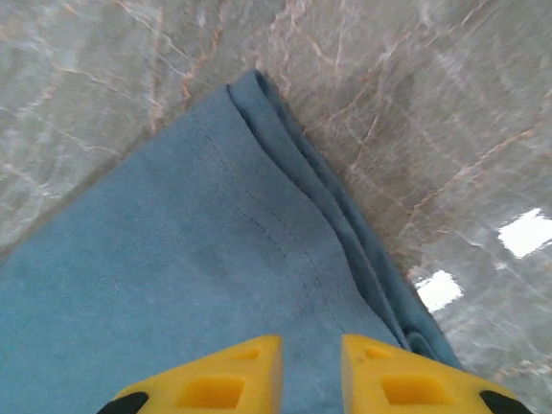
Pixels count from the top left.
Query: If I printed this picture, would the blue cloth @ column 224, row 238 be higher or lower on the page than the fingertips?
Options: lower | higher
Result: higher
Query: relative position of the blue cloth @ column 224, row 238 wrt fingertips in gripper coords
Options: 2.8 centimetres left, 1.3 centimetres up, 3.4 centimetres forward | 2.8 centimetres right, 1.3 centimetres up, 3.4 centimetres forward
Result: 2.8 centimetres left, 1.3 centimetres up, 3.4 centimetres forward
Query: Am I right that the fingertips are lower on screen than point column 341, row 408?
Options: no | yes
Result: no
